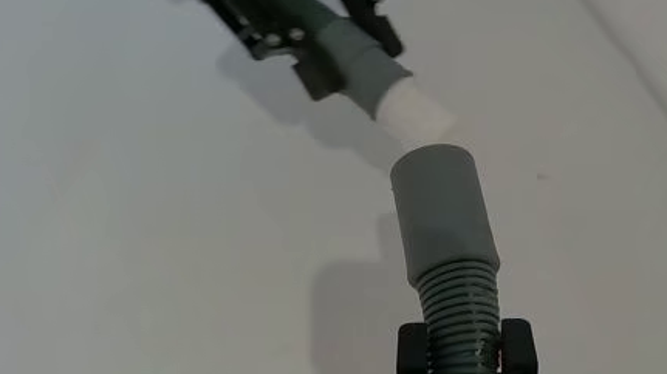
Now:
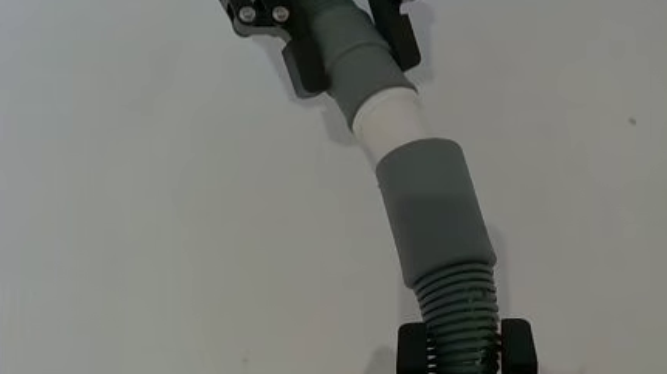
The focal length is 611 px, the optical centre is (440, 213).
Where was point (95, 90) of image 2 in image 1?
[3, 167]
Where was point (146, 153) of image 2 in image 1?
[62, 230]
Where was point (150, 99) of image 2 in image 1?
[64, 174]
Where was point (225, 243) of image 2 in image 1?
[150, 318]
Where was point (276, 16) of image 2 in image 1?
moved
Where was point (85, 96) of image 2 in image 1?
out of view
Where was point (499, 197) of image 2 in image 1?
hidden
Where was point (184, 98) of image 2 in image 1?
[101, 171]
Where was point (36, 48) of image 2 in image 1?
out of view
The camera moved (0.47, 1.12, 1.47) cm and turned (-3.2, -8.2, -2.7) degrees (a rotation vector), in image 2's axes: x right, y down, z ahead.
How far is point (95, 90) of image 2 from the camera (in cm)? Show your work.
Same point in image 1: (3, 167)
Lens distortion: too large to triangulate
Estimated depth: about 25.9 cm
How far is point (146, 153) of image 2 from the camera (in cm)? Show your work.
Same point in image 1: (62, 230)
Lens distortion: small
Corrected for the turn = (62, 230) rotated by (3.2, 8.2, 2.7) degrees = (174, 181)
Parallax in x = 174 - 146 = 28 px
Pixels from centre = 174 - 440 = -266 px
Depth = (focal length * move right - pixels from centre * move ahead) / parallax = (611 * 0.47 - (-266) * 1.47) / 28 = (287.17 - (-391.02)) / 28 = 678.19 / 28 = 24.2 cm
